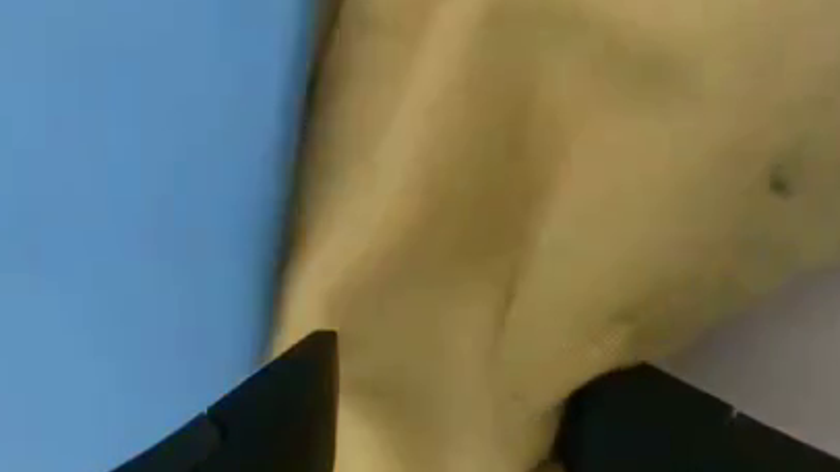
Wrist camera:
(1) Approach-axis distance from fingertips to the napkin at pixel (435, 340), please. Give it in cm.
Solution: 1.7
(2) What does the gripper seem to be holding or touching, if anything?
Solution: Seems to be touching a yellowish-tan cloth
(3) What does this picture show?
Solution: It is a blurry close-up of a wrinkled yellowish-tan cloth between a blue area on the left and a greyish area at the lower right, with two black gripper fingers at the bottom.
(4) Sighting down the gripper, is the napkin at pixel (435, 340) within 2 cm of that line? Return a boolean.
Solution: True
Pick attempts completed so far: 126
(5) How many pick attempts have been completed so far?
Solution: 126 pick attempts have been completed so far.
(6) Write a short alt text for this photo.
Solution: Two black gripper fingers close to a wrinkled yellowish-tan cloth.
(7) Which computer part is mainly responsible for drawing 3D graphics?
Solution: The graphics card (GPU)
